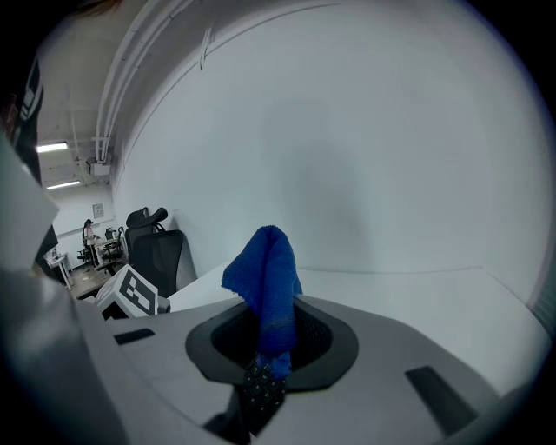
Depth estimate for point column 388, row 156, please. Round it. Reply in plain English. Looking through the camera, point column 388, row 156 is about 11 inches away.
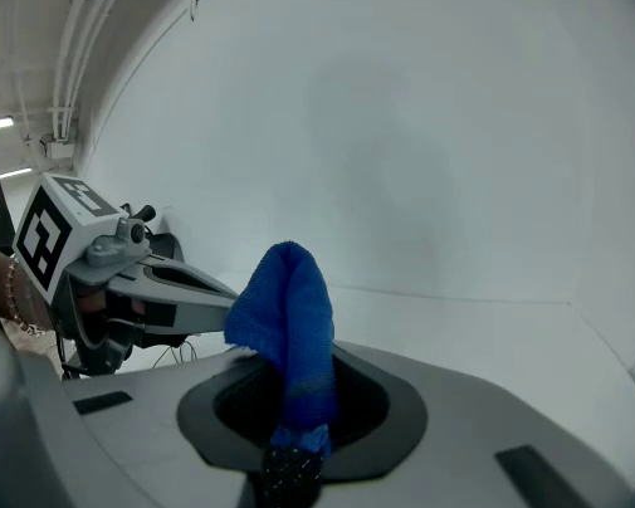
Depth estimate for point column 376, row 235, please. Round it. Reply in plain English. Looking through the camera, point column 376, row 235 is about 19 inches away.
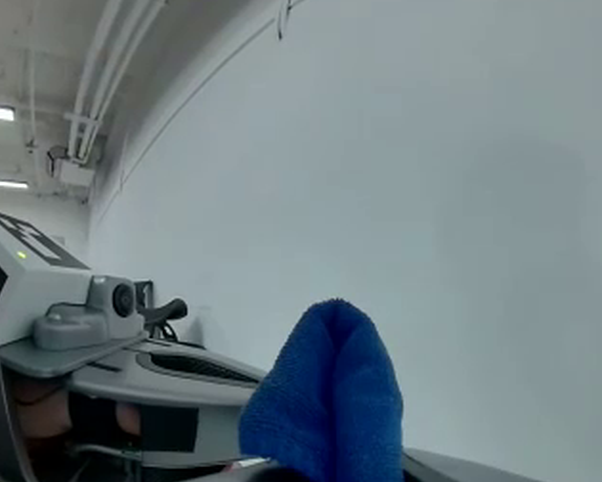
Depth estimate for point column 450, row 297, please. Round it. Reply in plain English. Looking through the camera, point column 450, row 297 is about 16 inches away.
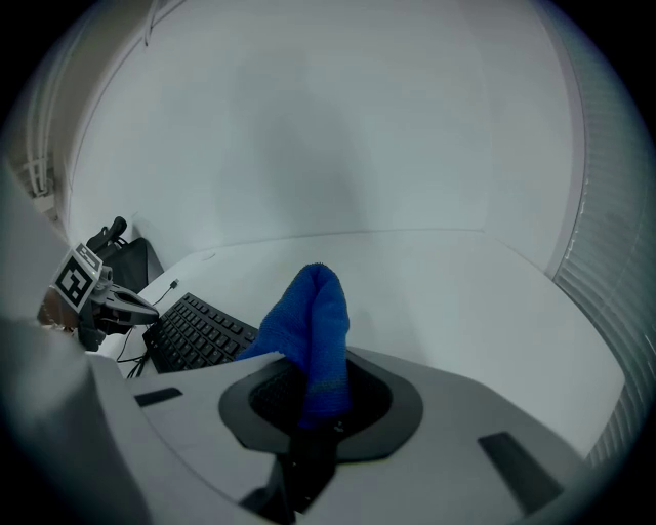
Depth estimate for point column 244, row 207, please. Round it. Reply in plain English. Looking through the camera, point column 244, row 207 is about 19 inches away.
